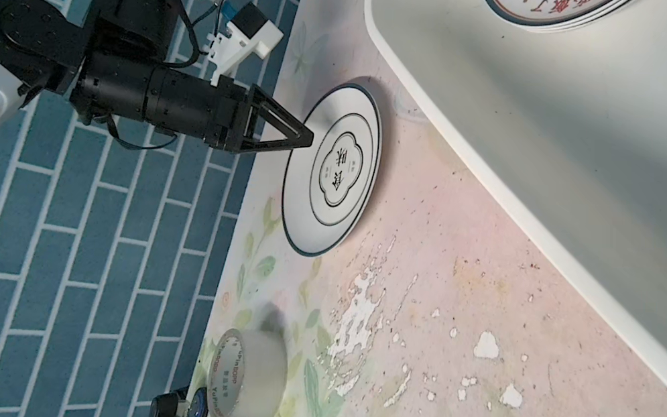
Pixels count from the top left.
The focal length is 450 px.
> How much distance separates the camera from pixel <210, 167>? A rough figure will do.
74 cm
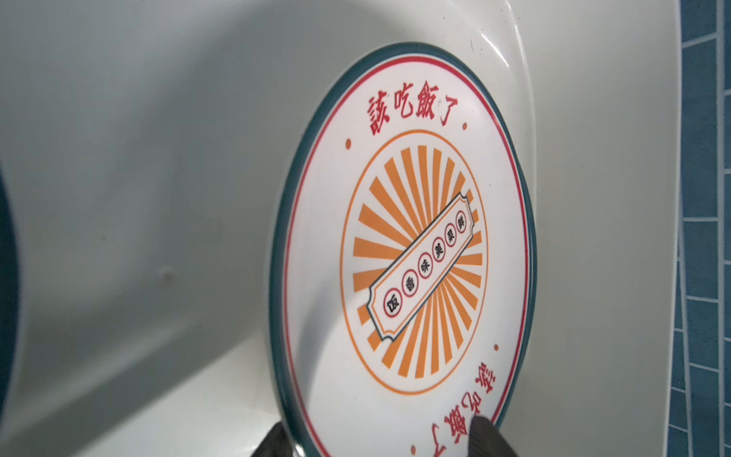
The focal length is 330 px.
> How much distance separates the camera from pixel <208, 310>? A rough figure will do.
11 cm
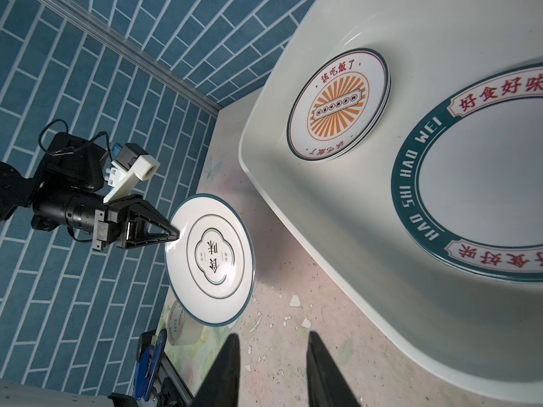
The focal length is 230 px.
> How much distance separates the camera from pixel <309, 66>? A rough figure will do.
42 cm
